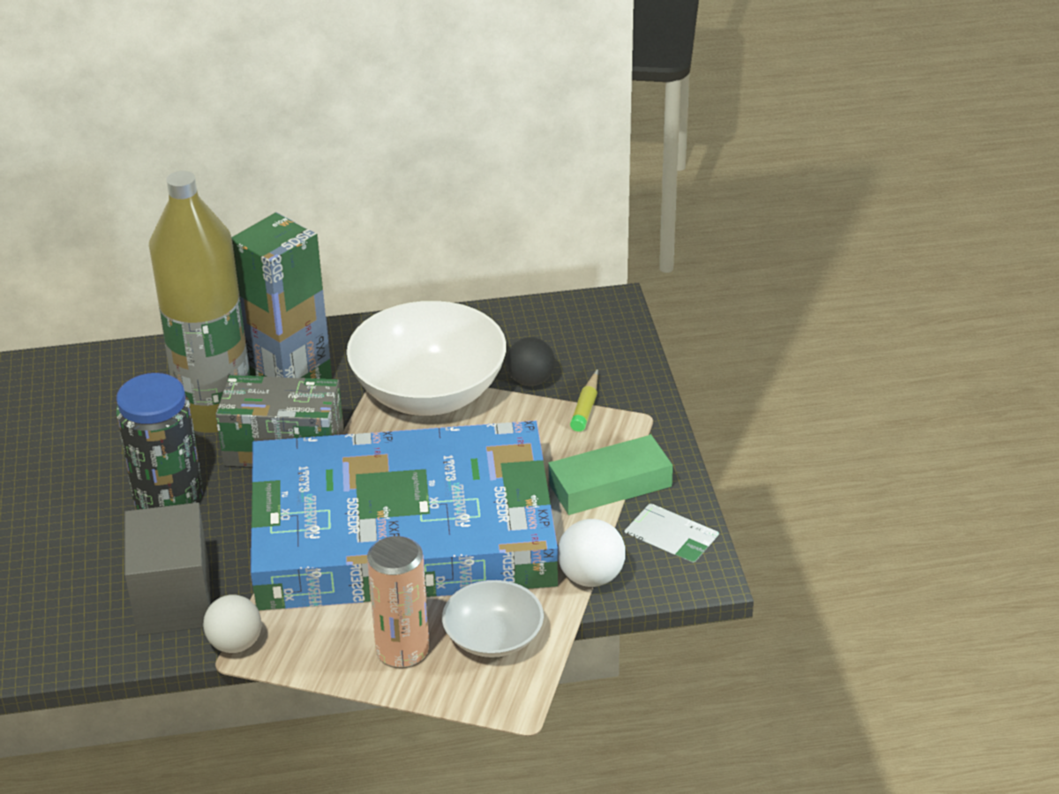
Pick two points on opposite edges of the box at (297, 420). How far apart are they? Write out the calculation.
True span ≈ 13.6 cm
Opposite edges: (217, 420), (341, 420)
Span in the image = 341 - 217 = 124 px
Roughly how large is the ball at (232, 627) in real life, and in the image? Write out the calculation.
True span ≈ 5.6 cm
Opposite edges: (232, 595), (232, 652)
Span in the image = 652 - 595 = 57 px
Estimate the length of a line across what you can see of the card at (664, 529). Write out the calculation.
True span ≈ 8.2 cm
Opposite edges: (637, 518), (706, 547)
Span in the image = √((706 - 637)² + (547 - 518)²) = 75 px
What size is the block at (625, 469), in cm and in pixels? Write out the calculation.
True span ≈ 12.9 cm
Opposite edges: (553, 490), (667, 458)
Span in the image = √((667 - 553)² + (490 - 458)²) = 118 px
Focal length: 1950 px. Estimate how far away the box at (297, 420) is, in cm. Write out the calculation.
Distance from the camera = focal length · true span / span in the image = 1950 · 13.6 / 124 = 213.9 cm
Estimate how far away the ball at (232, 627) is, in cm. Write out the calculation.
Distance from the camera = focal length · true span / span in the image = 1950 · 5.6 / 57 = 191.6 cm
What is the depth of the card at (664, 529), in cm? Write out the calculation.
Distance from the camera = focal length · true span / span in the image = 1950 · 8.2 / 75 = 213.2 cm
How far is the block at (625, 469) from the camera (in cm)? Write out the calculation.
Distance from the camera = focal length · true span / span in the image = 1950 · 12.9 / 118 = 213.2 cm
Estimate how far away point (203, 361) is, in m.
2.138
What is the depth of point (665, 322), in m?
3.751
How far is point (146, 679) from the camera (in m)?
1.913
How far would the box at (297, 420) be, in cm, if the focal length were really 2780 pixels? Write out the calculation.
Distance from the camera = focal length · true span / span in the image = 2780 · 13.6 / 124 = 304.9 cm
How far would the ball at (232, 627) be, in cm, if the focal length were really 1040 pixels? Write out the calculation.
Distance from the camera = focal length · true span / span in the image = 1040 · 5.6 / 57 = 102.2 cm
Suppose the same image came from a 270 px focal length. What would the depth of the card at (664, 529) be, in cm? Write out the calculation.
Distance from the camera = focal length · true span / span in the image = 270 · 8.2 / 75 = 29.5 cm
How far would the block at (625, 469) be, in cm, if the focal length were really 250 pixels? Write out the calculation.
Distance from the camera = focal length · true span / span in the image = 250 · 12.9 / 118 = 27.3 cm
